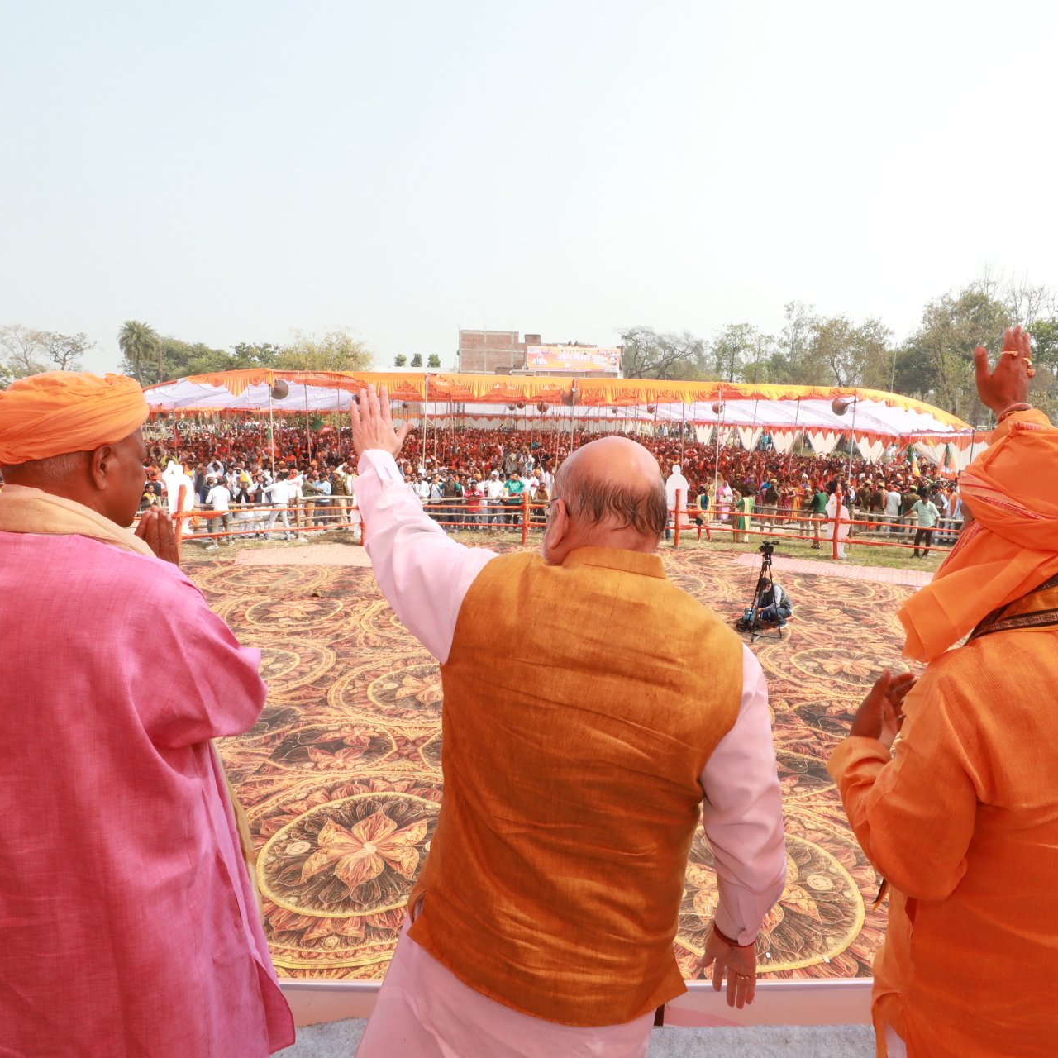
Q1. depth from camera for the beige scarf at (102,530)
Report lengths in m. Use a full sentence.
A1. The camera sees the beige scarf at (102,530) at a depth of 1.29 meters.

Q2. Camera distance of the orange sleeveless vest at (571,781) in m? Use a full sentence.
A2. The distance between the lens and the orange sleeveless vest at (571,781) is 1.21 meters.

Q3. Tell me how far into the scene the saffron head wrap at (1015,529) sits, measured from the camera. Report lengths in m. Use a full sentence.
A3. The camera is separated from the saffron head wrap at (1015,529) by 1.24 meters.

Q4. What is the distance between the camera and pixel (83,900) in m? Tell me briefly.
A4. The distance from the camera to pixel (83,900) is 1.24 meters.

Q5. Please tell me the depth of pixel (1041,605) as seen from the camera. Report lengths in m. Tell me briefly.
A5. The picture puts pixel (1041,605) at a depth of 1.24 meters.

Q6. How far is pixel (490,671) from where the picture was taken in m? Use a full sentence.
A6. In this image, the depth of pixel (490,671) is roughly 1.25 meters.

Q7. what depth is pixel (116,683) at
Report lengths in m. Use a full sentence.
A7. From the viewpoint of this photo, pixel (116,683) is 1.20 meters away.

